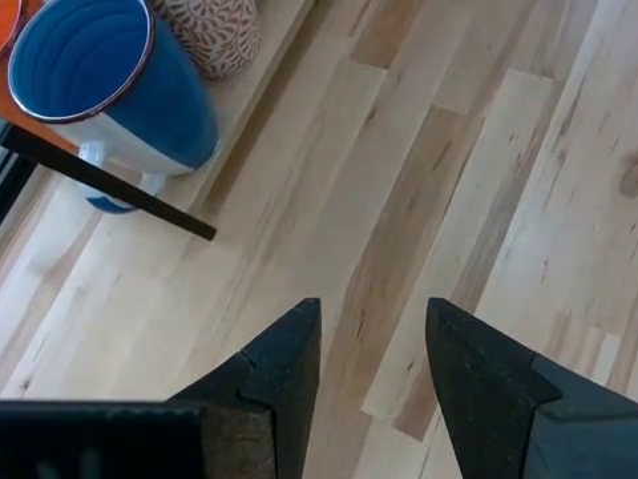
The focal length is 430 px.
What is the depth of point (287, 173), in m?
0.347
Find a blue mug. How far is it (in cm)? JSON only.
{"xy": [103, 75], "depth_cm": 26.1}
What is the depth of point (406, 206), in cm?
32.0
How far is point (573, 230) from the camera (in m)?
0.292
